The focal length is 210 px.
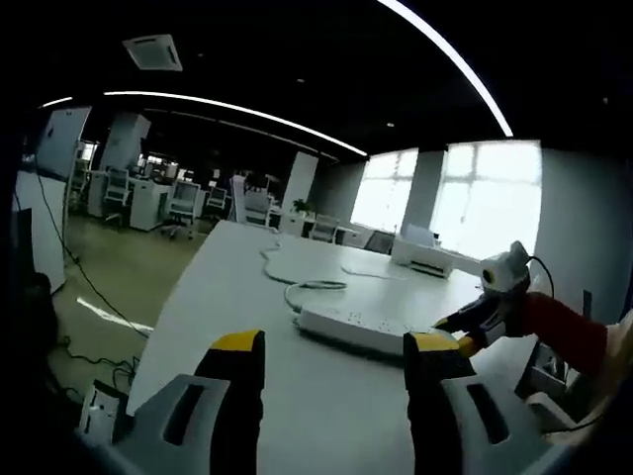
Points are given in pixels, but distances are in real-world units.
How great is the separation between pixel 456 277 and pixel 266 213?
2713mm

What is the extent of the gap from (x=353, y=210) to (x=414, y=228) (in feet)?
12.265

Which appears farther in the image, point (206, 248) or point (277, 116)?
point (277, 116)

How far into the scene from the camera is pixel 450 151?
287.5 centimetres

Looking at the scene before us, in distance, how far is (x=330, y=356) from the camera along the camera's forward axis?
220 millimetres

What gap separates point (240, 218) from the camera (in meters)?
1.340

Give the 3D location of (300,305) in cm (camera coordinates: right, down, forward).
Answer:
(-5.2, 11.5, 34.0)

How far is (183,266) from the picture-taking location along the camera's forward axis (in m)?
1.937

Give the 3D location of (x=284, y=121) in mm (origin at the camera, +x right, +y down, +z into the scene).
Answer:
(-933, -2341, 3634)

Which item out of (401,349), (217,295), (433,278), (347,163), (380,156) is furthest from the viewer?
(347,163)

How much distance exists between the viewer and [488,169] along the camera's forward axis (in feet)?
7.309

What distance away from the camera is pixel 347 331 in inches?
9.55

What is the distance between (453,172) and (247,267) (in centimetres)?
338.0

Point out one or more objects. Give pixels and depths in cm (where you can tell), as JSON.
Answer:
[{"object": "strip", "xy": [371, 328], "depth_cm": 24.1}, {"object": "cable", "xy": [294, 284]}]

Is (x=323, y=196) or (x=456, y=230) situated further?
(x=323, y=196)

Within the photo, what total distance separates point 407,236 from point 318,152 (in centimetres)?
512.1

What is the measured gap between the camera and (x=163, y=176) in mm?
4057

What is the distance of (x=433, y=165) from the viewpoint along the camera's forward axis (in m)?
3.137
